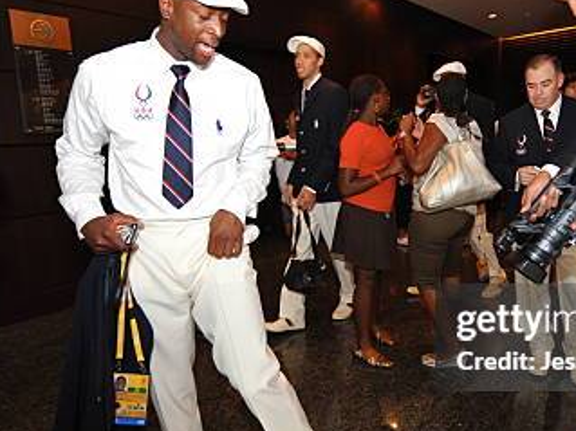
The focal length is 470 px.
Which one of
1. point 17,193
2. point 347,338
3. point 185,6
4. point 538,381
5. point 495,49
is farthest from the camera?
point 495,49

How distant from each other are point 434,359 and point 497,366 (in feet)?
1.22

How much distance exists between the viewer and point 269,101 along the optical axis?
226 inches

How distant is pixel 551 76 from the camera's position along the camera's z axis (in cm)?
215

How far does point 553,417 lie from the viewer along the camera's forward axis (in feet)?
6.82

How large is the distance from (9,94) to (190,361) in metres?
2.99

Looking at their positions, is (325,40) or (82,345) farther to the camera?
(325,40)

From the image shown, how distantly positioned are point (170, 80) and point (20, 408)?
78.3 inches

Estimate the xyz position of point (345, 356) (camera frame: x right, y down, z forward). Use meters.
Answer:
(0.37, 0.86, 2.81)

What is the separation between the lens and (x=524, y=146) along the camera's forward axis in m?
2.31

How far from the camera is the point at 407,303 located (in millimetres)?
3589

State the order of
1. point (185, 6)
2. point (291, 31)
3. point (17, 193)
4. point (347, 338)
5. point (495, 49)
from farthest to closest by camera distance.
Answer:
point (495, 49) → point (291, 31) → point (17, 193) → point (347, 338) → point (185, 6)

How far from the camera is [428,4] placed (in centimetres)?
790

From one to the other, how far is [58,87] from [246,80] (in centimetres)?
281

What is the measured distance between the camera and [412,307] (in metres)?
3.51

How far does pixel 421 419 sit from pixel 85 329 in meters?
1.54

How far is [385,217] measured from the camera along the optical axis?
2.53 metres

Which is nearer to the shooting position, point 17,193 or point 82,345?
point 82,345

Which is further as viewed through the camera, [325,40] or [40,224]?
[325,40]

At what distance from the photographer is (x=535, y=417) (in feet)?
6.86

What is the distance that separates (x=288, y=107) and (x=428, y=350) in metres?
3.94

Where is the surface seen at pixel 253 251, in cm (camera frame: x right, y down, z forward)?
(-36, 41, 537)

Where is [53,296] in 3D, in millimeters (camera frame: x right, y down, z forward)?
(-1839, 649, 3928)
